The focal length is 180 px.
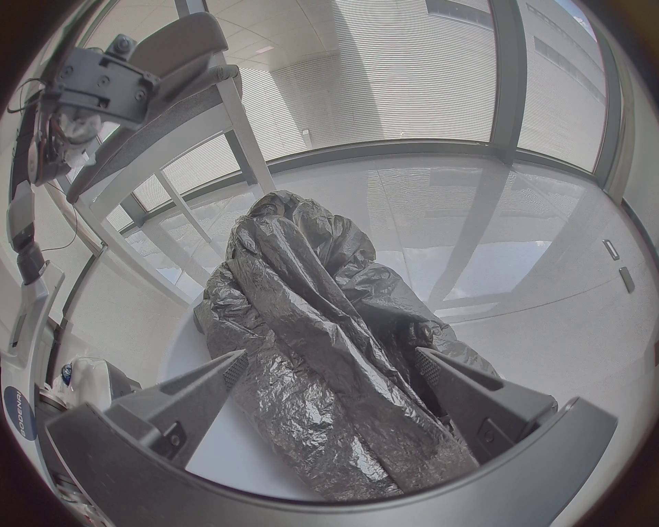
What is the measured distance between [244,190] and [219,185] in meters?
0.281

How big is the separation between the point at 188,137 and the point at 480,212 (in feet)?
2.448

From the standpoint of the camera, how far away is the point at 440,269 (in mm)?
372

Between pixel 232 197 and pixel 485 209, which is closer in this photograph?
pixel 485 209

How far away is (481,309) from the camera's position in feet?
0.947

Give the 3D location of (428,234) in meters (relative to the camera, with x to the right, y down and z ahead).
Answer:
(0.271, -0.079, 0.442)

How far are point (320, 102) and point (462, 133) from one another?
798 millimetres

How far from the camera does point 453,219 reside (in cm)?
46.0

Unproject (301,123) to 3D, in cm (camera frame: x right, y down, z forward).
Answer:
(-14.9, -73.8, 77.8)

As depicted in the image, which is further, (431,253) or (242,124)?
(431,253)

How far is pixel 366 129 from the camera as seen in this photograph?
78.8cm

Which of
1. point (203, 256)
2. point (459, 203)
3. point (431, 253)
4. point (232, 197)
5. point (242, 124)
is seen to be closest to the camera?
point (242, 124)

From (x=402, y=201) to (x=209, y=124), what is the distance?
560 millimetres

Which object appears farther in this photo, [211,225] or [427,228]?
[211,225]

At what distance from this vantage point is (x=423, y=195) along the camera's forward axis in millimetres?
557

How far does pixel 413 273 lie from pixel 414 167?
1.918 ft

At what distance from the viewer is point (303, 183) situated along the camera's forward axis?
77.4 centimetres

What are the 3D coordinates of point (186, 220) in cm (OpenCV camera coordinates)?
(-83.8, -25.5, 85.3)

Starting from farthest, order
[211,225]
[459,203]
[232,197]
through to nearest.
[232,197], [211,225], [459,203]

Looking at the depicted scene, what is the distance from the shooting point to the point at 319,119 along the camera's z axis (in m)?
0.764

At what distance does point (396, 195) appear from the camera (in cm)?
58.5

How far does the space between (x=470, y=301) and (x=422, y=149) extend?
2.748 feet

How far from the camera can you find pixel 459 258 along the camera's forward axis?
37.5 cm
